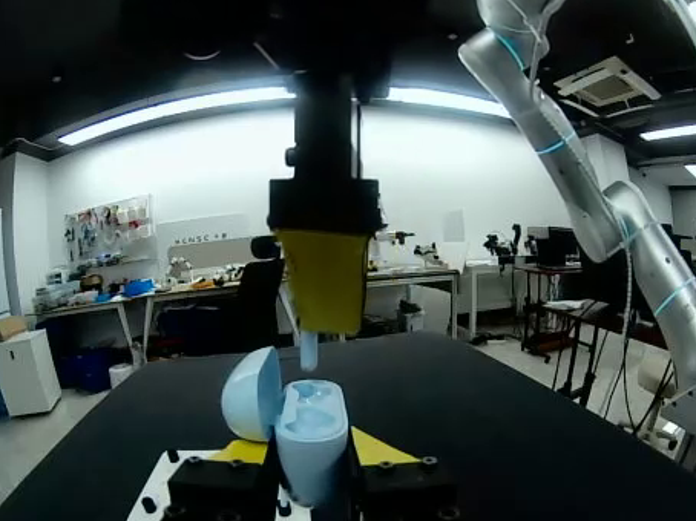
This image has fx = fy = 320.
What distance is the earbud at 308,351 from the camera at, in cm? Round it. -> 11 cm
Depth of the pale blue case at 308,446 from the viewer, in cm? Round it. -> 9 cm
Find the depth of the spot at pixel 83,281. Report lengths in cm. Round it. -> 251 cm
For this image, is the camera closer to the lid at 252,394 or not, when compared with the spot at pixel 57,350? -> yes
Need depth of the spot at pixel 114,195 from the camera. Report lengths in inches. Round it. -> 107 in
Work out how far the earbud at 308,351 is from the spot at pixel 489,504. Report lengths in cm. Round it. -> 23 cm
